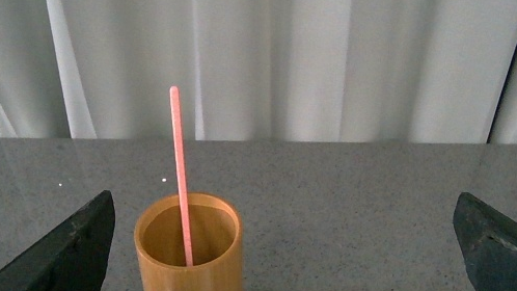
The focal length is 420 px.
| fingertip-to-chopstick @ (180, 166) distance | 24.1 centimetres |
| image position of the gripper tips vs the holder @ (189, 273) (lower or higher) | higher |
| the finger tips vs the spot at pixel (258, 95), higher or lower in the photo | lower |
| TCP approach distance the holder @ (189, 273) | 11.2 centimetres |
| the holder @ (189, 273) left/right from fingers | left: 4.4 centimetres |
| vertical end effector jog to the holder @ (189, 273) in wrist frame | down: 16.8 centimetres |
